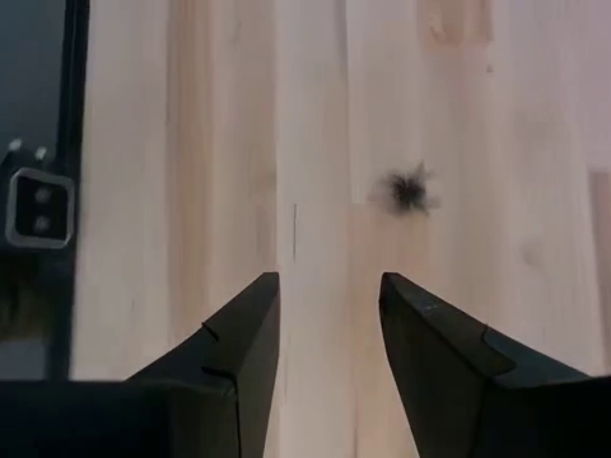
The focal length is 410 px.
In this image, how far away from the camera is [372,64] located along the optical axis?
0.852 feet

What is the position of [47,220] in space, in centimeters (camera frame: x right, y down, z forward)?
(-15.9, -0.5, 25.3)

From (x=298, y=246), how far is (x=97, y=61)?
7.84 inches

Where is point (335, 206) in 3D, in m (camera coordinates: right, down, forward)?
(0.018, -0.014, 0.254)

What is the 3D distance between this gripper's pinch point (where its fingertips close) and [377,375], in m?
0.15

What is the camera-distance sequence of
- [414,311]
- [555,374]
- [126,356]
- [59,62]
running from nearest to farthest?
1. [555,374]
2. [414,311]
3. [126,356]
4. [59,62]

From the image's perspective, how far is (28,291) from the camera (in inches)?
11.03

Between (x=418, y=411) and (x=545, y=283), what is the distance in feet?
0.59

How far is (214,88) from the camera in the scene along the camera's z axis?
10.89 inches

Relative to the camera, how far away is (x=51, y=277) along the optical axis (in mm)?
279

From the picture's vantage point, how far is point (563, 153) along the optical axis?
235 millimetres

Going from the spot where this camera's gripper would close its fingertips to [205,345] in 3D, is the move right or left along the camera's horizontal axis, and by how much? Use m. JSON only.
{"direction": "left", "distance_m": 0.026}

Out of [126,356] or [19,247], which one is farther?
[126,356]

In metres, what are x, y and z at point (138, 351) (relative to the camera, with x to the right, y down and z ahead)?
(-0.108, 0.079, 0.265)

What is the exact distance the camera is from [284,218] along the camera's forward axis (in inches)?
10.18

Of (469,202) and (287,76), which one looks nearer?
(469,202)

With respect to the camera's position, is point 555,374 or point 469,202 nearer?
point 555,374

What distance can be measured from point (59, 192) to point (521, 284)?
28.4cm

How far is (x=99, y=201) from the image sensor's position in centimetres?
28.2

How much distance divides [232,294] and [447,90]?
0.18 m

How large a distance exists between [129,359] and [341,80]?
224 mm

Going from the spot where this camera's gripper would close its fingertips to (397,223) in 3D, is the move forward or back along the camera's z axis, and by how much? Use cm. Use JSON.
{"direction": "forward", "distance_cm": 13.7}

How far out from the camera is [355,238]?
250mm

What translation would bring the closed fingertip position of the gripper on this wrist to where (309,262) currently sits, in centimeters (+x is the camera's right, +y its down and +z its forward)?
(-0.7, 0.2, 14.3)

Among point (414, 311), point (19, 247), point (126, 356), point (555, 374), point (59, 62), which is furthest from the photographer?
point (59, 62)

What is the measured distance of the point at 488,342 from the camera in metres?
0.07

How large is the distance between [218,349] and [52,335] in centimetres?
26.4
